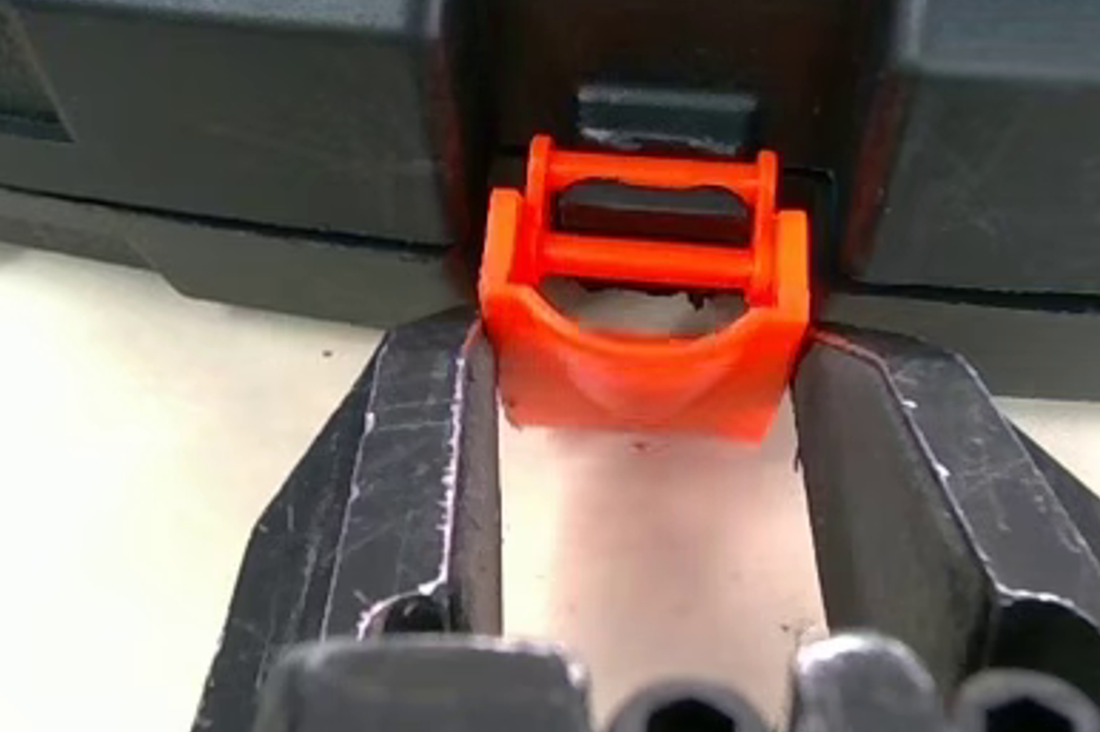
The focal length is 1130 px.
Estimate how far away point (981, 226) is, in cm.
9.4
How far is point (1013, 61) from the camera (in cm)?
8.2
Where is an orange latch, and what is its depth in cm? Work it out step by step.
Location: (568, 377)
Endpoints: (480, 278), (807, 299)
Apparent size = √((807 − 480)² + (299 − 278)²) = 328 px
Physical size ≈ 2.7 cm
Depth = focal length × physical size / apparent size = 1130 × 2.7 / 328 = 9.3 cm
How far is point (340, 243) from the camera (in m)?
0.109
